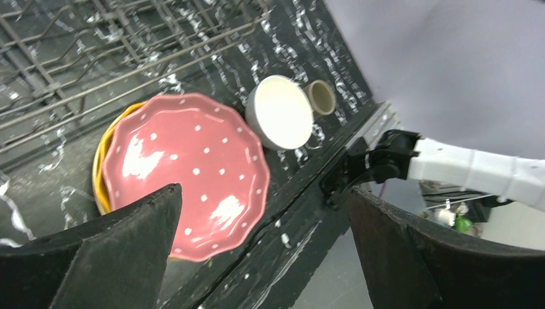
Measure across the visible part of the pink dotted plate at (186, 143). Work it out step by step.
Physical size: about 19.4 cm
Edges: (122, 119), (254, 225)
Apparent size = sqrt((254 - 122)^2 + (225 - 119)^2) = 169 px
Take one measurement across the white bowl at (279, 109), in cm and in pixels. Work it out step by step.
Physical size: about 11.4 cm
Edges: (258, 84), (302, 144)
Apparent size = sqrt((302 - 258)^2 + (144 - 84)^2) = 74 px
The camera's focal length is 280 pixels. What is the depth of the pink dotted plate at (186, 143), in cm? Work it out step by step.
Distance from the camera = focal length * physical size / apparent size = 280 * 19.4 / 169 = 32.1 cm
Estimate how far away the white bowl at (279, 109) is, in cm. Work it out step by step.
Distance from the camera = focal length * physical size / apparent size = 280 * 11.4 / 74 = 43.1 cm
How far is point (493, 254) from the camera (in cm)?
5.5
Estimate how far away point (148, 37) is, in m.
0.39
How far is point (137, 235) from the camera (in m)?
0.10
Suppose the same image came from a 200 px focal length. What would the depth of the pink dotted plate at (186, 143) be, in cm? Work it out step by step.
Distance from the camera = focal length * physical size / apparent size = 200 * 19.4 / 169 = 23.0 cm
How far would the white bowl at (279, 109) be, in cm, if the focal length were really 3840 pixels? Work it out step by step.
Distance from the camera = focal length * physical size / apparent size = 3840 * 11.4 / 74 = 591.6 cm
